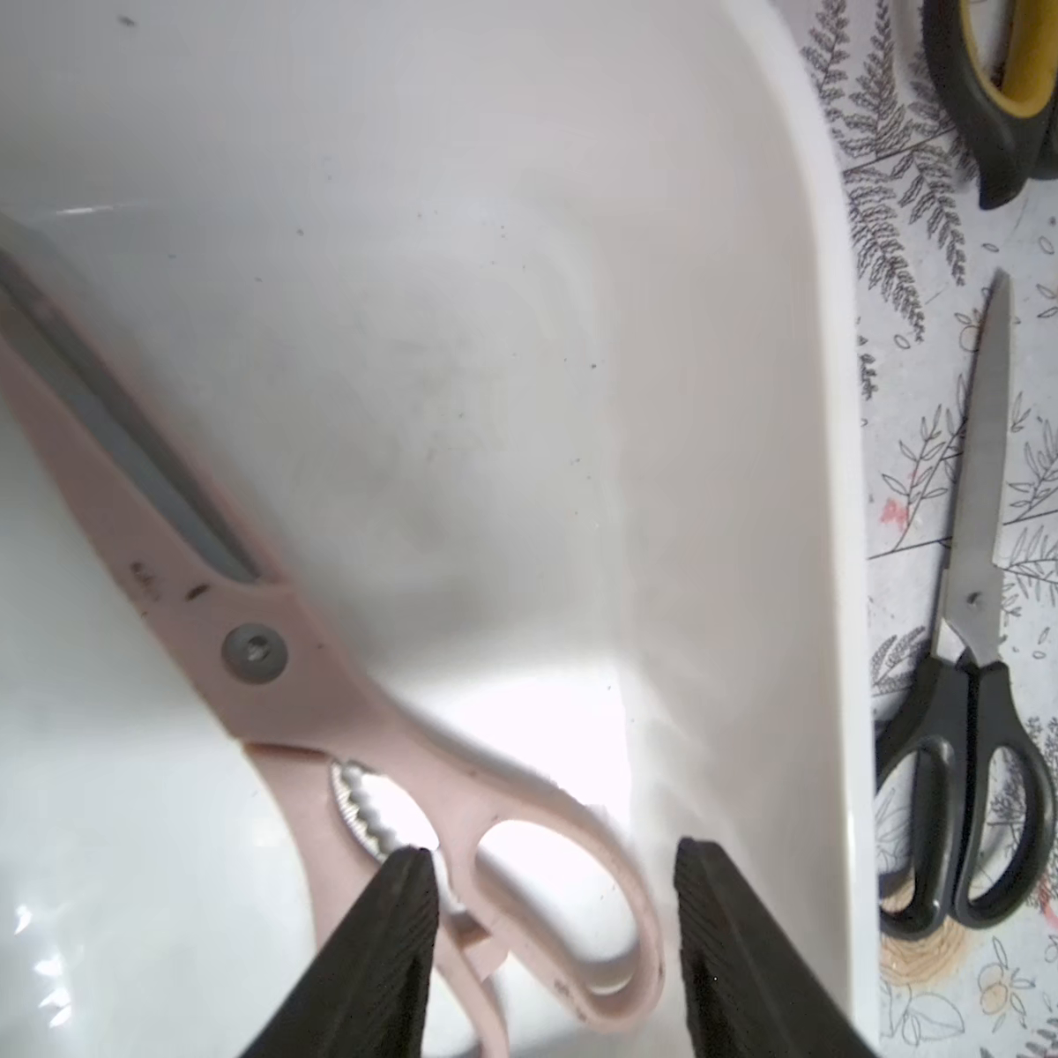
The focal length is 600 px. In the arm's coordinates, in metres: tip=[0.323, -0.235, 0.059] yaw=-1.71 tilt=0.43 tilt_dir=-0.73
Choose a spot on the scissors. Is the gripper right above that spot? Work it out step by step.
Scissors: pixel (956, 721)
Where the gripper would land: (500, 739)
Gap right in the image ≈ 0.127 m
Gap up in the image ≈ -0.008 m (measured in the arm's xy plane; from this camera angle, the point appears above the landing spot)
Image right, in the arm's axes = (cos(yaw), sin(yaw)) = (cos(-1.71), sin(-1.71)) = (-0.139, -0.990)
Image up, in the arm's axes = (-sin(yaw), cos(yaw)) = (0.990, -0.139)
Move = gap right × image right + gap up × image up = 0.127 × (-0.139, -0.990) + (-0.008) × (0.990, -0.139) = (-0.026, -0.125) m
Target = tip + move = (0.323, -0.235) + (-0.026, -0.125) = (0.297, -0.360) m
Length of the move = √((-0.026)² + (-0.125)²) = 0.128 m
Lined up (within 0.02 m)? 0.128 ≥ 0.02, so no
